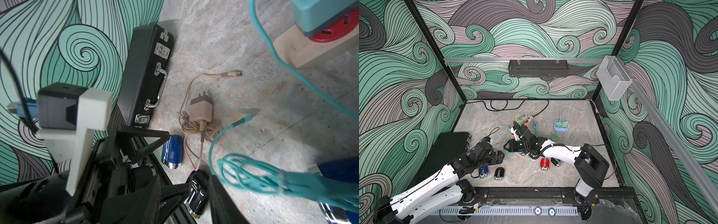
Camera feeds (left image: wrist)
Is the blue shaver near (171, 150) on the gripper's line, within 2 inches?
no
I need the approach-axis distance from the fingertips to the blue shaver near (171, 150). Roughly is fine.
roughly 16 centimetres
